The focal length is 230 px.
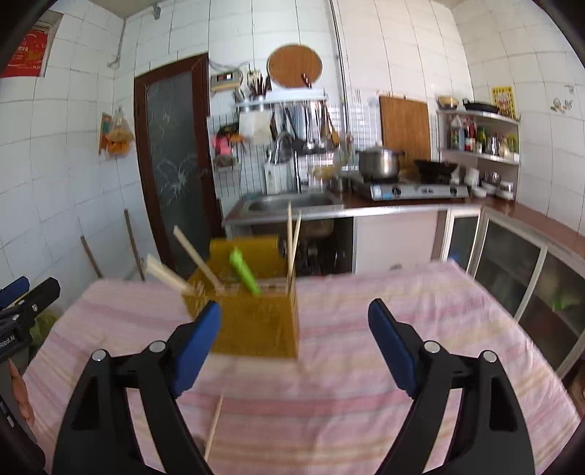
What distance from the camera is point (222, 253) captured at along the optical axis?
12.82 inches

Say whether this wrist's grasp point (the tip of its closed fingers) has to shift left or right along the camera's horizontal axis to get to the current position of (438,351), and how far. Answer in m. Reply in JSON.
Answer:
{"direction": "right", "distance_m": 0.055}

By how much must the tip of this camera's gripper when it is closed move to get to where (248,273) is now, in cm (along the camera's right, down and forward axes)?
(-6.6, 1.2, 18.6)

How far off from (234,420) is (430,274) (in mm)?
476

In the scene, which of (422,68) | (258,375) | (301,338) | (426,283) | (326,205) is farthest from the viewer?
(422,68)

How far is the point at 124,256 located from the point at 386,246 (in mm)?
1916

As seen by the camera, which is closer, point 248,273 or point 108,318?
point 248,273

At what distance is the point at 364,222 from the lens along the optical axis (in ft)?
3.449

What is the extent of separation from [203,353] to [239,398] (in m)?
0.220

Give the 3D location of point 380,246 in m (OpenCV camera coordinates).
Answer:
(0.457, 0.033, 1.126)

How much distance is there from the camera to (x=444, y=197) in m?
1.088

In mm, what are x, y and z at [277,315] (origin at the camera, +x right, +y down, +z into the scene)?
(-20, 95, 271)

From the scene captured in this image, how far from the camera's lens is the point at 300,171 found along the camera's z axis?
1.421 meters

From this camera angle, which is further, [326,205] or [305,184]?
[305,184]

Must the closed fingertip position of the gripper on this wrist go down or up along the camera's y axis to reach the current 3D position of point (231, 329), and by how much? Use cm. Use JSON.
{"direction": "down", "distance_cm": 8.8}

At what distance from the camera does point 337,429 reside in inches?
7.49

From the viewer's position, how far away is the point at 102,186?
1.210m

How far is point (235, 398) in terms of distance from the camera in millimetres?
240

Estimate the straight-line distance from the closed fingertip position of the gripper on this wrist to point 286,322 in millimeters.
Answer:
162

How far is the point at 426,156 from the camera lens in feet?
4.719

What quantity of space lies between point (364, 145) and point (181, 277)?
182.9 centimetres

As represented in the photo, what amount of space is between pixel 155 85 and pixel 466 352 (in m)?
2.106

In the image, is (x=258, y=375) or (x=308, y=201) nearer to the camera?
(x=258, y=375)

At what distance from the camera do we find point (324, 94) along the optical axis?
125.4cm

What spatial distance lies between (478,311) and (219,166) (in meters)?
1.403

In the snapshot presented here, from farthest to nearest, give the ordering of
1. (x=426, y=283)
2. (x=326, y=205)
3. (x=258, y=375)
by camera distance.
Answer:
1. (x=326, y=205)
2. (x=426, y=283)
3. (x=258, y=375)

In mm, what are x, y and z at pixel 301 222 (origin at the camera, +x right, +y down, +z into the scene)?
(40, -85, 1090)
